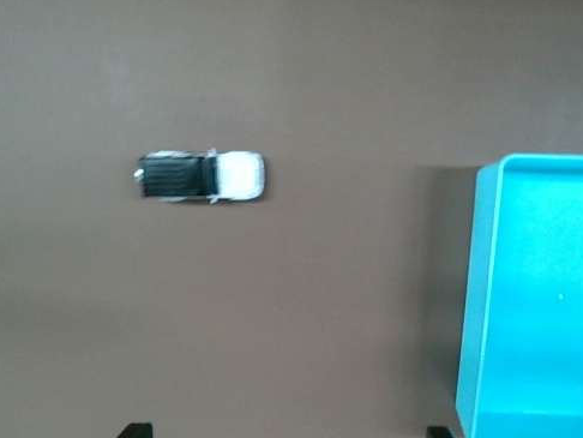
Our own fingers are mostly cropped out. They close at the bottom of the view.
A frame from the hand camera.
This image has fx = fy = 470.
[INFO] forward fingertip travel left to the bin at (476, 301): 31cm
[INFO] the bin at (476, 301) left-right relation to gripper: Right
